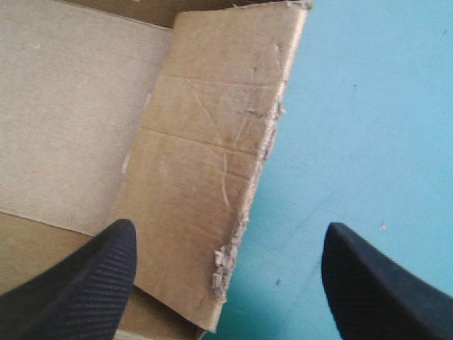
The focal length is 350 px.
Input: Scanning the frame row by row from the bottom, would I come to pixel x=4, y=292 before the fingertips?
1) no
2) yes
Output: 2)
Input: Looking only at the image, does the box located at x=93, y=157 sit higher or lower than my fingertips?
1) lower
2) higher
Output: 2)
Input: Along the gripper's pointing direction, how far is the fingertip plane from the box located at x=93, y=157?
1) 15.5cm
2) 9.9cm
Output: 1)
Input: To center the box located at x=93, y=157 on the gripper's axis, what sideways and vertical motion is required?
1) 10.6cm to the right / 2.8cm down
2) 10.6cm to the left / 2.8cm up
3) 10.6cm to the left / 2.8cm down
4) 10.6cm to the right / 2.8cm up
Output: 3)
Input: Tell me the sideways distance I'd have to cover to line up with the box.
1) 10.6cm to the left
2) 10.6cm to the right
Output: 1)
